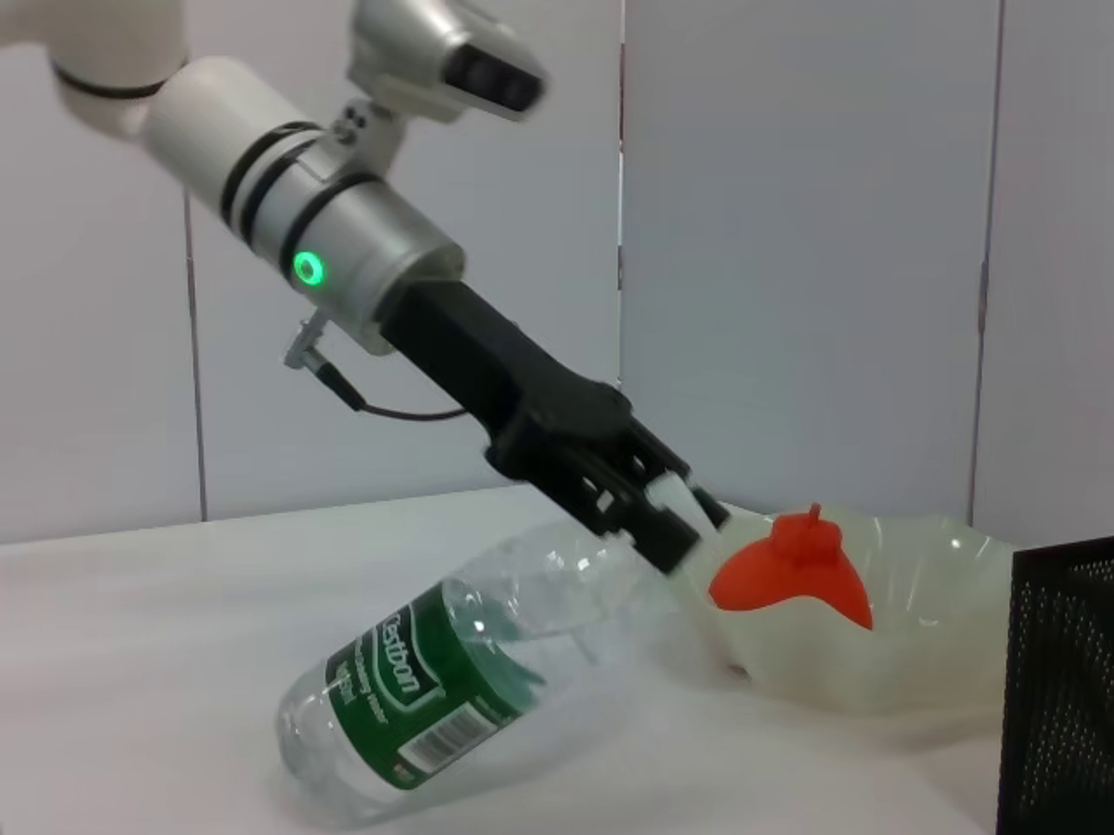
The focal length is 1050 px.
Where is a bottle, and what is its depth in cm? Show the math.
Location: (505, 634)
Edge pixels: (419, 595), (507, 725)
Size in the image = sqrt((507 - 419)**2 + (725 - 595)**2) = 157 px
True size ~ 5.7 cm
Depth = focal length * true size / size in the image = 1050 * 5.7 / 157 = 38.1 cm
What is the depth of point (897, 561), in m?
0.630
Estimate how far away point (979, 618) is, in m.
0.577
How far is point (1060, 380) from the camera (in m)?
0.680
